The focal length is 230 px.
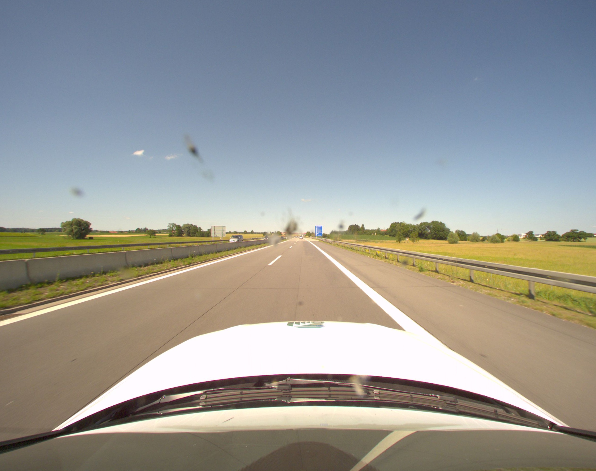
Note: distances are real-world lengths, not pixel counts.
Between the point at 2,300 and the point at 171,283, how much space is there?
352 centimetres

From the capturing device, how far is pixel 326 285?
700cm

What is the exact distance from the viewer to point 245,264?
42.3ft

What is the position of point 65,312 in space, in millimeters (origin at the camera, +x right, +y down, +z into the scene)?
(-4893, 1598, 4948)

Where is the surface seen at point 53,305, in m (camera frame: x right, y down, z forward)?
(-5.67, 1.61, 5.44)

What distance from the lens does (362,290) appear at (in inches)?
251

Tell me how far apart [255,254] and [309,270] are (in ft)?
33.6

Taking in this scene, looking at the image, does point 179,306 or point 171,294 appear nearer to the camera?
point 179,306

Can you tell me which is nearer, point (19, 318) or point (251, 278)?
point (19, 318)

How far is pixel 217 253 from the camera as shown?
19.4 m

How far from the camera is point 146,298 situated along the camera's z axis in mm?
5918

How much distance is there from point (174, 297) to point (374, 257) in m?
12.9

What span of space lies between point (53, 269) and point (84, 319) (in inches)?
185

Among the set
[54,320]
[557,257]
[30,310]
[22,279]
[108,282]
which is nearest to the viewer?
[54,320]

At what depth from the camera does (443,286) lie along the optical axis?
657 cm

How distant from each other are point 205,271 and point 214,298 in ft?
16.9

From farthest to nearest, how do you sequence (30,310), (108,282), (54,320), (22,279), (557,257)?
(557,257) → (108,282) → (22,279) → (30,310) → (54,320)

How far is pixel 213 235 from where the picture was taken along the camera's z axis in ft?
197

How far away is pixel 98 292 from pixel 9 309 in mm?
1750

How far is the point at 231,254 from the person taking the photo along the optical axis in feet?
67.4

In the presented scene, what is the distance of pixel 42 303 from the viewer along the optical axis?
5.75 metres

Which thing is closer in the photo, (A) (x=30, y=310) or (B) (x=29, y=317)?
(B) (x=29, y=317)

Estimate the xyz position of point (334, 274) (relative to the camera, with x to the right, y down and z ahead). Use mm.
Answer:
(1454, 1520, 8938)
